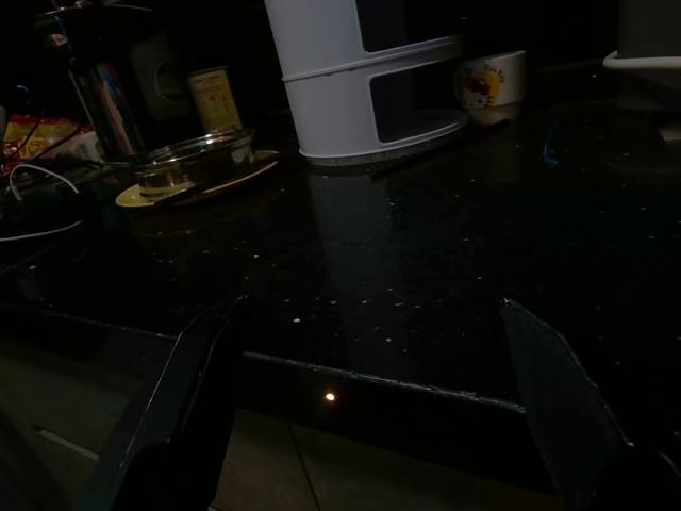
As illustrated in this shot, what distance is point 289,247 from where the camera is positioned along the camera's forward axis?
33.0cm

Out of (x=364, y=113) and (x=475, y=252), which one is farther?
(x=364, y=113)

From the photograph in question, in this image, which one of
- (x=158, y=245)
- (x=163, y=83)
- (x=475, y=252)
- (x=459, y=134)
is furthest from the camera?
(x=163, y=83)

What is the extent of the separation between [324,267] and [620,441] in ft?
0.743

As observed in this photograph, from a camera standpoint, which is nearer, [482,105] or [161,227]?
[161,227]

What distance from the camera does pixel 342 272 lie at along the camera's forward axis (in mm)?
273

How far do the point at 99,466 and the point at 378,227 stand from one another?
0.282 m

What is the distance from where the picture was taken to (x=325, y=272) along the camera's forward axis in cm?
27.8

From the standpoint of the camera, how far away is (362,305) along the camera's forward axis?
232mm

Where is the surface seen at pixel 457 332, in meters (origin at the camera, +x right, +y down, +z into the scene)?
(0.053, 0.038, 0.193)

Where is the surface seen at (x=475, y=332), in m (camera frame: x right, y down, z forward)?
(0.061, 0.038, 0.191)

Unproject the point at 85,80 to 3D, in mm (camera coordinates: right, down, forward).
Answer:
(-387, -256, 658)

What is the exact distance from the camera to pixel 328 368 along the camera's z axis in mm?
188

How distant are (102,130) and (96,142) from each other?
0.245m

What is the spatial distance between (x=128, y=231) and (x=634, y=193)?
1.523ft

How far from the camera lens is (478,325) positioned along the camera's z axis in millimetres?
195

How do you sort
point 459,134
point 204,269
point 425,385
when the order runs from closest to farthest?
point 425,385 < point 204,269 < point 459,134

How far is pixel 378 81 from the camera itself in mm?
504

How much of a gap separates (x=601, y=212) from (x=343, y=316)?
0.605 ft

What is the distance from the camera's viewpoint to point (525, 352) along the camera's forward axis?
96 mm

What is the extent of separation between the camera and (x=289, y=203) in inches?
17.32

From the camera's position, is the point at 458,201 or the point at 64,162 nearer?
the point at 458,201

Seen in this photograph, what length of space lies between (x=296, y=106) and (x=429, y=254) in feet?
1.204
